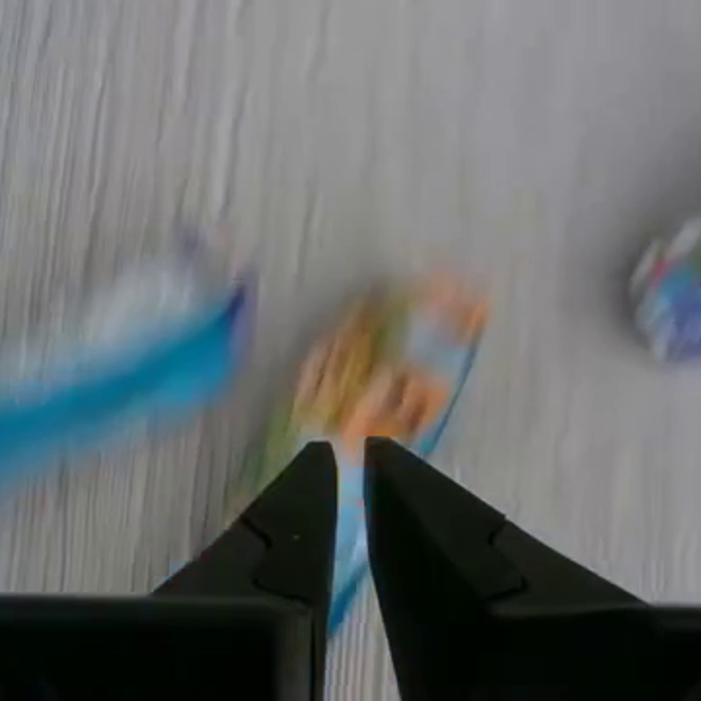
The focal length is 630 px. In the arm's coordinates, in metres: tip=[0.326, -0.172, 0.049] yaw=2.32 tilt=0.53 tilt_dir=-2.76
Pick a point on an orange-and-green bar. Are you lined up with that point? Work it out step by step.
Orange-and-green bar: pixel (390, 370)
Spot straight below the gripper: (253, 460)
Offset right in the picture: about 0.037 m
Offset up in the picture: about 0.025 m
Picture right, in the arm's axes = (cos(yaw), sin(yaw)) = (cos(2.32), sin(2.32)) = (-0.681, 0.732)
Picture up, in the arm's axes = (-sin(yaw), cos(yaw)) = (-0.732, -0.681)
Move = offset right * picture right + offset up * picture up = 0.037 * (-0.681, 0.732) + 0.025 * (-0.732, -0.681) = (-0.043, 0.010) m
Goal = tip + move = (0.326, -0.172) + (-0.043, 0.010) = (0.283, -0.162) m
Length of the move = sqrt((-0.043)^2 + 0.010^2) = 0.044 m
Lined up (within 0.02 m)? 0.044 >= 0.02, so no
